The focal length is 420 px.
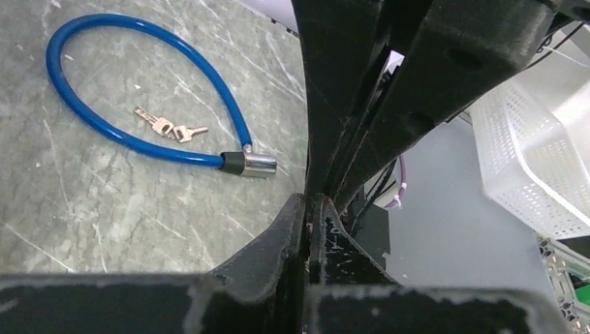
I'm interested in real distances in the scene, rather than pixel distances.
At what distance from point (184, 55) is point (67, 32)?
0.415ft

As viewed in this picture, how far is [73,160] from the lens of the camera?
0.38 meters

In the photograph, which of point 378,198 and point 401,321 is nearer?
point 401,321

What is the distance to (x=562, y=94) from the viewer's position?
40.23 inches

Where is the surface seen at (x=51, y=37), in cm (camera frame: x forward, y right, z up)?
(43.2, -24.2, 13.0)

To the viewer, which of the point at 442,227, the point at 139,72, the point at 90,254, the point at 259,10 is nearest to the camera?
the point at 90,254

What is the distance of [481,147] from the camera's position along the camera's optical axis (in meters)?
0.79

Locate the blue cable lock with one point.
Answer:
[108, 18]

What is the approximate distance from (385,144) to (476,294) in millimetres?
93

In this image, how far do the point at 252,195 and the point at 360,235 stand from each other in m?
0.14

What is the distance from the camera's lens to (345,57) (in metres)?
0.10

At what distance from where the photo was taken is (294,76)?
61.9 centimetres

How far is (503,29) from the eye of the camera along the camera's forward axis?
0.235 feet

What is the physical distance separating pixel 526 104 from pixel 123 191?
0.85 metres

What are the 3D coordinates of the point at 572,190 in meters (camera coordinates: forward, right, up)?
(0.794, 0.558, -0.047)

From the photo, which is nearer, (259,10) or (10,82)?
(10,82)

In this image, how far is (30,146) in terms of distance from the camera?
0.36 meters

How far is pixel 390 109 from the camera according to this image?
11.2cm
